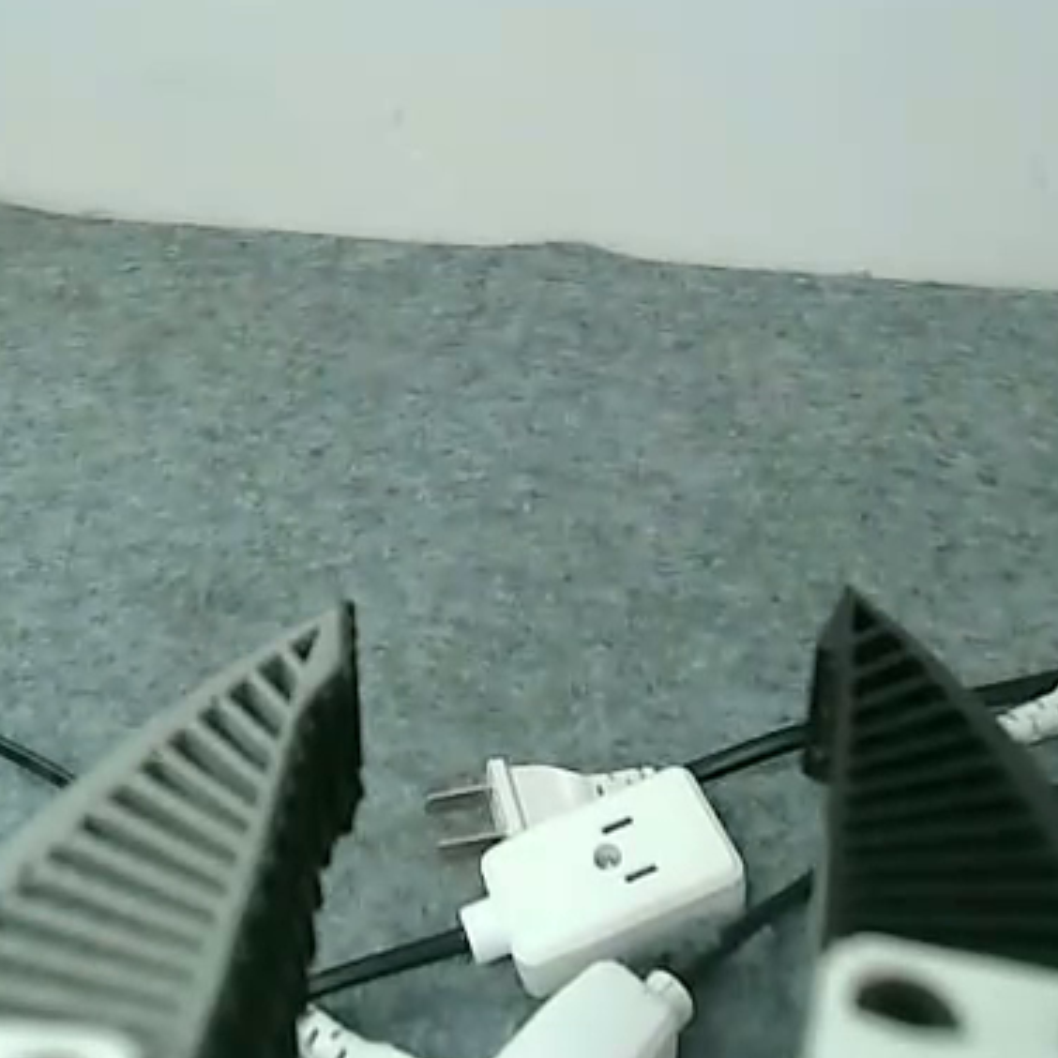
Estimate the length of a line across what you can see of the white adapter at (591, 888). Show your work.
Actual size ≈ 5.6 cm
Edge pixels: (470, 942), (725, 831)
Size in the image = sqrt((725 - 470)^2 + (942 - 831)^2) = 278 px
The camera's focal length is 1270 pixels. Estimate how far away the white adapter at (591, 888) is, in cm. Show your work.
Depth = focal length * actual size / size in the image = 1270 * 5.6 / 278 = 25.6 cm
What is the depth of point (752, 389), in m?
0.411
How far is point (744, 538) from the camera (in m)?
0.358
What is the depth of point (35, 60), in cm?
48.2
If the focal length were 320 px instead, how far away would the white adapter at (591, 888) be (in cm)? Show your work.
Depth = focal length * actual size / size in the image = 320 * 5.6 / 278 = 6.4 cm
